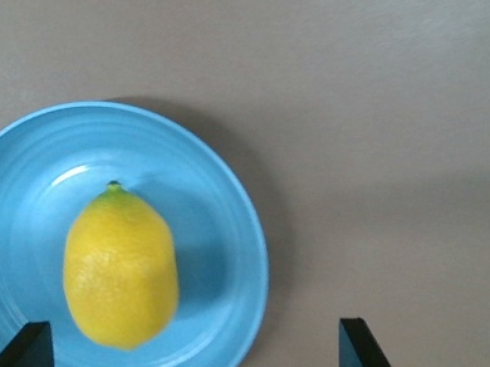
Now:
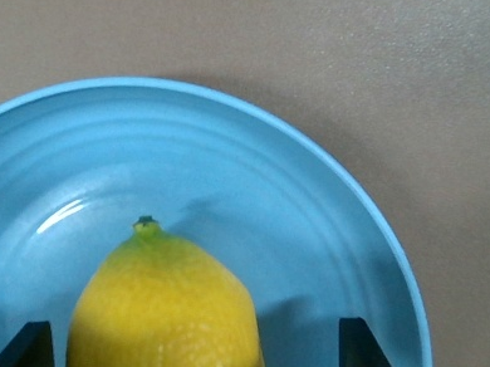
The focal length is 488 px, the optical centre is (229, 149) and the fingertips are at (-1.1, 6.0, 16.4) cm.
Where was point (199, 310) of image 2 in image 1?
[134, 231]
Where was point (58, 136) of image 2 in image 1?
[67, 129]
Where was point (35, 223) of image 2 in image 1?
[52, 178]
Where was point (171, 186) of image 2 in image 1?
[133, 163]
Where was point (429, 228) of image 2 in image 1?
[285, 204]
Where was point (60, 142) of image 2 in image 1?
[68, 133]
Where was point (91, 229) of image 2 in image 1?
[84, 184]
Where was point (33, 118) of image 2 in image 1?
[53, 119]
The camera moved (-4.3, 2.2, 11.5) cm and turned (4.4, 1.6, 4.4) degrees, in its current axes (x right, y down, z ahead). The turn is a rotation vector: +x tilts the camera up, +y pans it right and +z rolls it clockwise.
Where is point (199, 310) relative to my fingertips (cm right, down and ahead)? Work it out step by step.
In image 1: (134, 231)
Lens distortion: small
With the camera's turn undone = (134, 231) rotated by (-4.4, -1.6, -4.4) degrees = (126, 278)
Parallax in x = 126 − 199 = -73 px
Pixels from centre = 126 − 229 = -103 px
Depth = (focal length × move right − pixels from centre × move ahead) / parallax = (488 × (-4.3) − (-103) × 11.5) / (-73) = (-2098.4 − (-1184.5)) / (-73) = -913.9 / (-73) = 12.5 cm
Right of the camera = (x − centre x) × depth / focal length = (199 − 229) × 12.5 / 488 = -0.8 cm
Down from the camera = (y − centre y) × depth / focal length = (310 − 149) × 12.5 / 488 = 4.1 cm
Offset = (right, down, depth) − fingertips = (-0.8, 4.1, 12.5) − (-1.1, 6.0, 16.4) = (0.3, -1.9, -3.9) cm
Between the fingers? no
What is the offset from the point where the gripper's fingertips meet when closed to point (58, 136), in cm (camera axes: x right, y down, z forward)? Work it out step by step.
In image 1: (67, 129)
Lens distortion: small
With the camera's turn undone = (67, 129) rotated by (-4.4, -1.6, -4.4) degrees = (52, 180)
Parallax in y = 180 − 136 = 44 px
Pixels from centre = 180 − 149 = 31 px
Depth = (focal length × move down − pixels from centre × move ahead) / parallax = (488 × 2.2 − 31 × 11.5) / 44 = (1073.6 − 356.5) / 44 = 717.1 / 44 = 16.3 cm
Right of the camera = (x − centre x) × depth / focal length = (58 − 229) × 16.3 / 488 = -5.7 cm
Down from the camera = (y − centre y) × depth / focal length = (136 − 149) × 16.3 / 488 = -0.4 cm
Offset = (right, down, depth) − fingertips = (-5.7, -0.4, 16.3) − (-1.1, 6.0, 16.4) = (-4.6, -6.4, -0.1) cm
Between the fingers? no
